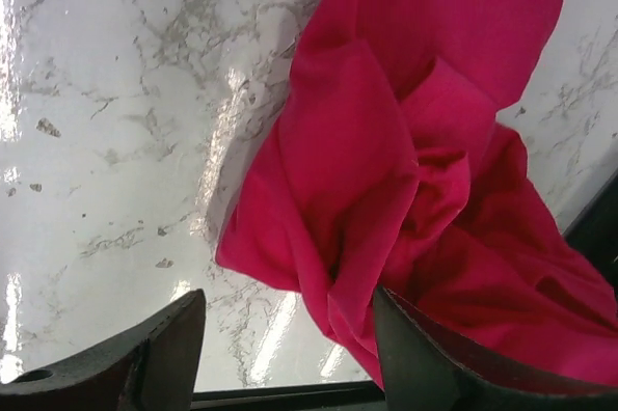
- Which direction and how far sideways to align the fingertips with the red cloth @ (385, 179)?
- Right by 49 mm
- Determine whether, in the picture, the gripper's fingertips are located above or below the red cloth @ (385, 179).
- Below
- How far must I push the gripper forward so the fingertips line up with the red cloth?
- 75 mm
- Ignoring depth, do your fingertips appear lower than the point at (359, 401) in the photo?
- No
